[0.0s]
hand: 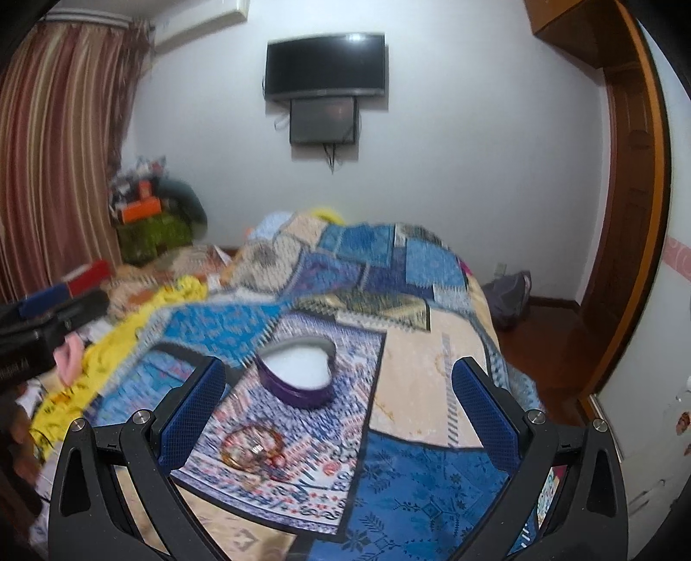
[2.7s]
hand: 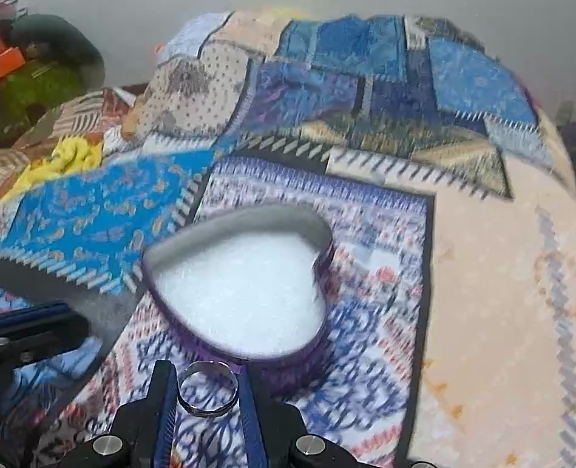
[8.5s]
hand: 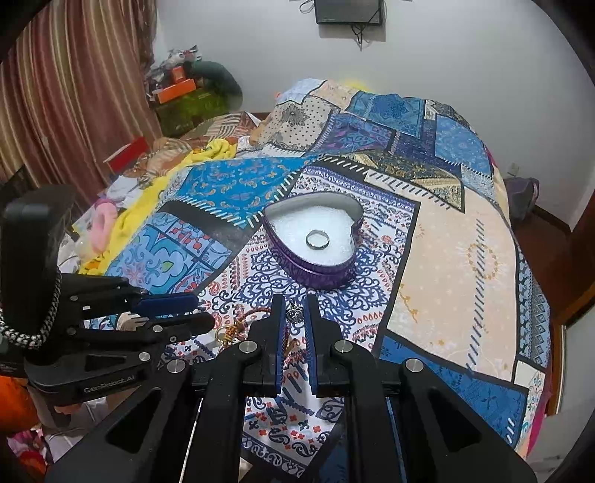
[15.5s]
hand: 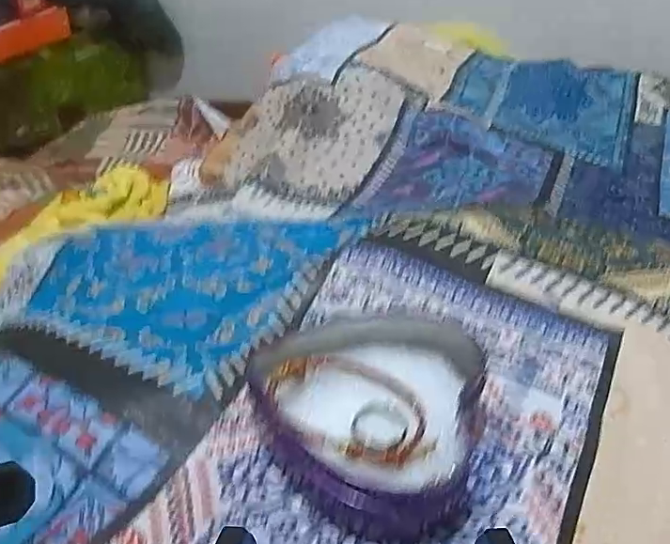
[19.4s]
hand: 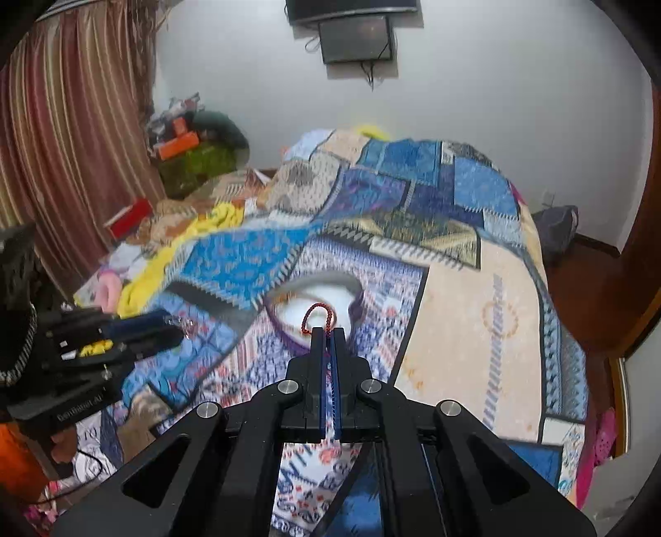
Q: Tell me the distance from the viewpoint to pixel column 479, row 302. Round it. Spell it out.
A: twenty-seven centimetres
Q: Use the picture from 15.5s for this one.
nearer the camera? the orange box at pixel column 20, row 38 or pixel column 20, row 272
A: pixel column 20, row 272
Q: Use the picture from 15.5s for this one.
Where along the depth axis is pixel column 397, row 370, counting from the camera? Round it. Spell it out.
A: twenty-five centimetres
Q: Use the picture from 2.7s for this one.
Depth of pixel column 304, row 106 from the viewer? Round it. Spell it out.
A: fifty-three centimetres
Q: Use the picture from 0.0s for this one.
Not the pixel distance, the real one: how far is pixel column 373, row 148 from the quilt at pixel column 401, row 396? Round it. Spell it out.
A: one hundred forty-six centimetres
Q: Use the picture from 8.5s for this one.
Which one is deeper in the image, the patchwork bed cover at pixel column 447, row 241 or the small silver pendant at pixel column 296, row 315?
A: the patchwork bed cover
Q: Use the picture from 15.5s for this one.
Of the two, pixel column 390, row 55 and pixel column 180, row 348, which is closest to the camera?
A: pixel column 180, row 348
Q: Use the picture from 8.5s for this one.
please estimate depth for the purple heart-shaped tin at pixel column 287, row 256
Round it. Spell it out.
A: nineteen centimetres
